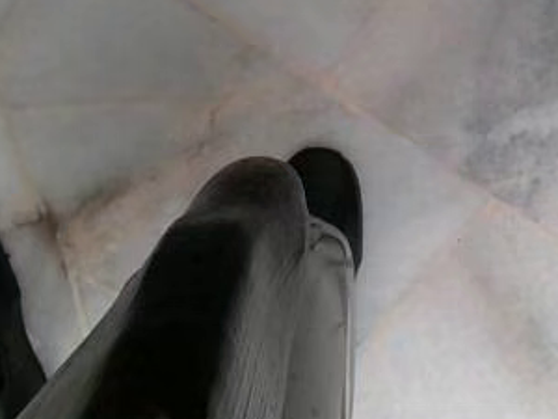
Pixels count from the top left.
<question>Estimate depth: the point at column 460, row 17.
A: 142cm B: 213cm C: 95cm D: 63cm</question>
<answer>D</answer>
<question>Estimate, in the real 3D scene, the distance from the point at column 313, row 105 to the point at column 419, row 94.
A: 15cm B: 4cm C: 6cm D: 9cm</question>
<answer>D</answer>
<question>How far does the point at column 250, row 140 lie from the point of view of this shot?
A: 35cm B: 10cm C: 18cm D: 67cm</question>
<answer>D</answer>
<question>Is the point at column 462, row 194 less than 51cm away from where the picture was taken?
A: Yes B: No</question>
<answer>B</answer>
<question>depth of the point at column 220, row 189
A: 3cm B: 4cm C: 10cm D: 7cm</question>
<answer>C</answer>
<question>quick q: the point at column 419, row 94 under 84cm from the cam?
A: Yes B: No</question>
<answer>A</answer>
